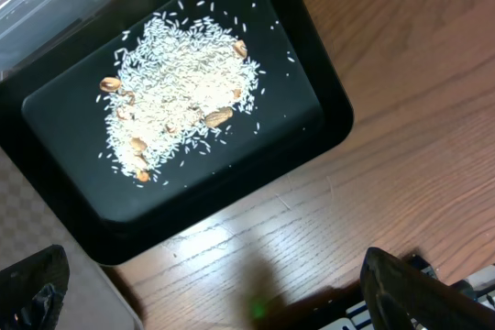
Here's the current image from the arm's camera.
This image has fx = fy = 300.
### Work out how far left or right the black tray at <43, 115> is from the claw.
I'd say 16.1 cm left.

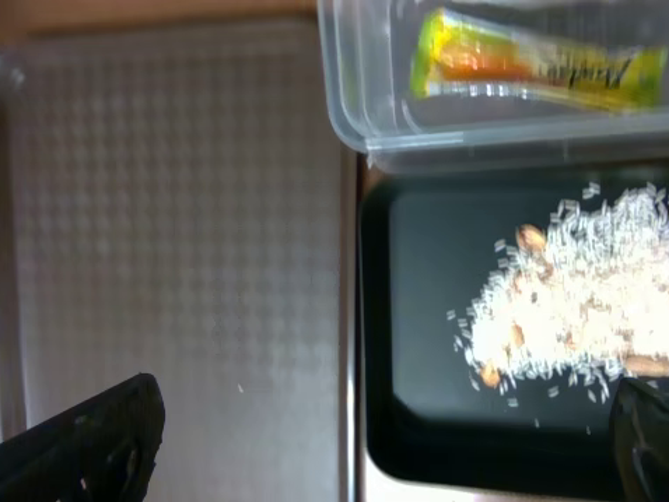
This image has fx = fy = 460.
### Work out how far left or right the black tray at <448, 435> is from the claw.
I'd say 4.5 cm right.

